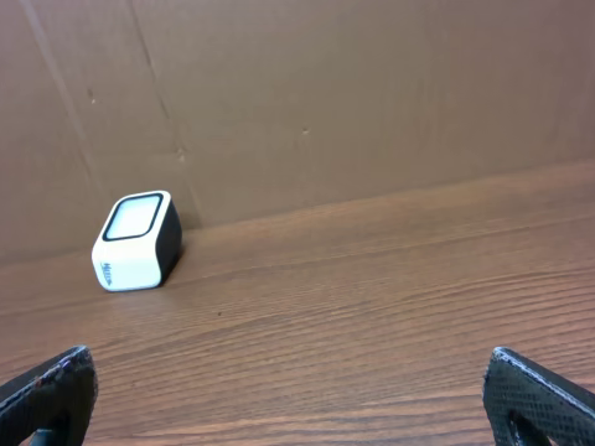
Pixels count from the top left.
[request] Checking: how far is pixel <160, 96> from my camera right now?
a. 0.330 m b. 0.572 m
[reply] b. 0.572 m
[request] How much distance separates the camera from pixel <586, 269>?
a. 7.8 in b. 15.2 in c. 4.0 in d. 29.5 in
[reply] b. 15.2 in
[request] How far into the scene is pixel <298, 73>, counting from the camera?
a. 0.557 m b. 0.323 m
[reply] a. 0.557 m
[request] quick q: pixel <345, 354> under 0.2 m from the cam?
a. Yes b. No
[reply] b. No
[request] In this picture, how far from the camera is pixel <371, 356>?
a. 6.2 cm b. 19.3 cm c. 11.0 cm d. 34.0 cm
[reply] d. 34.0 cm
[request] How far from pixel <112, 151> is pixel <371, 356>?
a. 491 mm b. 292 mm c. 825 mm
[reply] a. 491 mm
